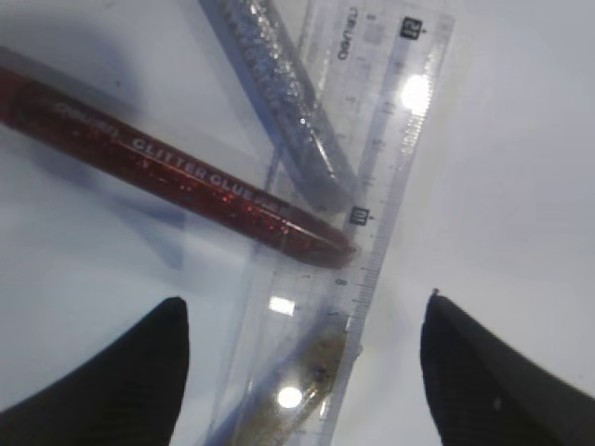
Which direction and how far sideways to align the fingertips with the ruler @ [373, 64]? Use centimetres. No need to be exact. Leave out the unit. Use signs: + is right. +2
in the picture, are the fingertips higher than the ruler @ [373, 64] no
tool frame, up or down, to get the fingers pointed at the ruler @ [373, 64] up
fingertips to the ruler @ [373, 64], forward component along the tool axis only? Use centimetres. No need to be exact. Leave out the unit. 3
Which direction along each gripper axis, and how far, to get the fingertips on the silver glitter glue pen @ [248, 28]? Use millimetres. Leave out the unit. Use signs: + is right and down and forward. [-15, -74, +24]
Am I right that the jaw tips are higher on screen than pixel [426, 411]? yes
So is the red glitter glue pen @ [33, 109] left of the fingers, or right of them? left
